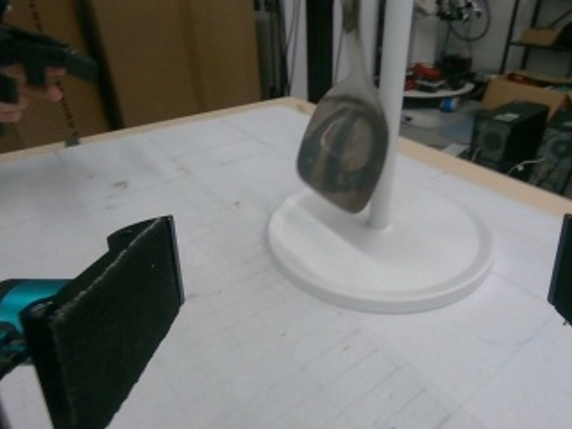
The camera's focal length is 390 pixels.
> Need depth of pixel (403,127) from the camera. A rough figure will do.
2.6 metres
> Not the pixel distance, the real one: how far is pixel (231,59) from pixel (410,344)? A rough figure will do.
2.0 metres
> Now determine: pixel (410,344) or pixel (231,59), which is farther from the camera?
pixel (231,59)
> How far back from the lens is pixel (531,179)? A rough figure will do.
1.6 metres
